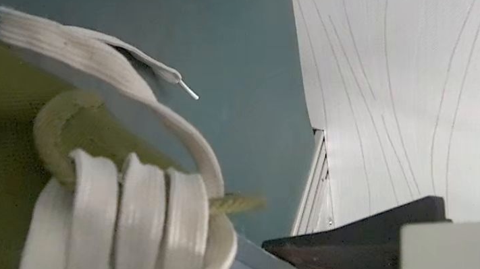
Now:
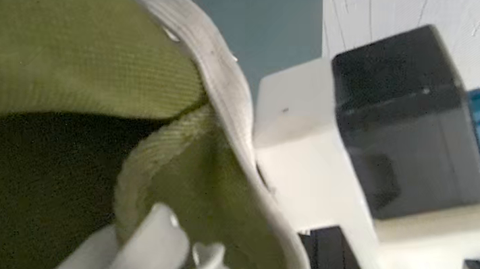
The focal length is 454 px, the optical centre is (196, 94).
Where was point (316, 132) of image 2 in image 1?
moved
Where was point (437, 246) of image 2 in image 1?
moved
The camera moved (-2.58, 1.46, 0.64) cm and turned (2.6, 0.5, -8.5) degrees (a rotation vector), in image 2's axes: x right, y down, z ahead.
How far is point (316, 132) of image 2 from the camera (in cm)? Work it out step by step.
In image 1: it moved, so can't triangulate
Depth by eye ≈ 10.1 cm
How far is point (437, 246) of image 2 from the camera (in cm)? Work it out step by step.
In image 1: it moved, so can't triangulate
Depth by eye ≈ 10.1 cm
